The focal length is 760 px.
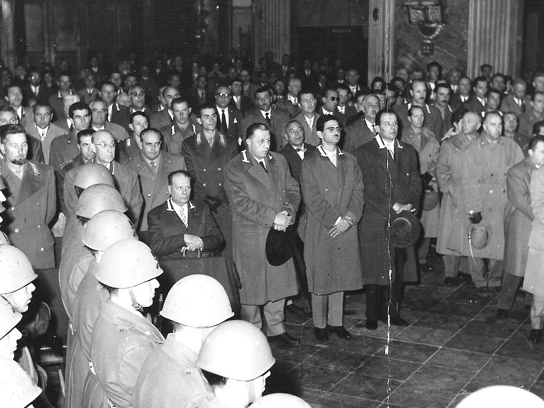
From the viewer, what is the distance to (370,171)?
273 inches

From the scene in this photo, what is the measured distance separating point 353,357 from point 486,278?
2507 mm

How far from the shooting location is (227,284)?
5.90 metres

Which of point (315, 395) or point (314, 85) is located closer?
point (315, 395)

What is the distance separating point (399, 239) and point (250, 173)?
4.90 ft

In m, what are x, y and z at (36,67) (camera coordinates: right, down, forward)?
(-6.23, -3.62, 20.04)

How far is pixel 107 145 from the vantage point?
673 cm

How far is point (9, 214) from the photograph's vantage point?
638 centimetres

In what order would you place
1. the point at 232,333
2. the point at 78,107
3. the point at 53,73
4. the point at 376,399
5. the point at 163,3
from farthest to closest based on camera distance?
the point at 163,3 > the point at 53,73 > the point at 78,107 > the point at 376,399 > the point at 232,333

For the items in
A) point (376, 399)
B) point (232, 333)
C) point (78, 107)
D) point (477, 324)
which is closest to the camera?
point (232, 333)

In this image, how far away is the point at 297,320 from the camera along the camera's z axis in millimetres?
7215

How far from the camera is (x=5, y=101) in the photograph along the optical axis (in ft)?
38.0

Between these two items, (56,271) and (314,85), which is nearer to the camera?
(56,271)

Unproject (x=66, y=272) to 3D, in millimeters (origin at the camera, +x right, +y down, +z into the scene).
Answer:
(-1327, 442, 4890)

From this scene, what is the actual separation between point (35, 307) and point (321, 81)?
1242cm

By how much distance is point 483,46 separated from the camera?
46.7 feet

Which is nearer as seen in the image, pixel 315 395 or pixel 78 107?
pixel 315 395

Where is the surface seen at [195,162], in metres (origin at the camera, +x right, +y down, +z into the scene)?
(-0.78, -0.42, 7.79)

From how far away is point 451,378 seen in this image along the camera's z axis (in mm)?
5867

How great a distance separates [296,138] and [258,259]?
154 centimetres

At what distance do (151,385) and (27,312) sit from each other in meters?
1.96

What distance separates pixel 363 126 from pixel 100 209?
3984mm

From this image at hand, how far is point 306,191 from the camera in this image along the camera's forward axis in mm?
6630
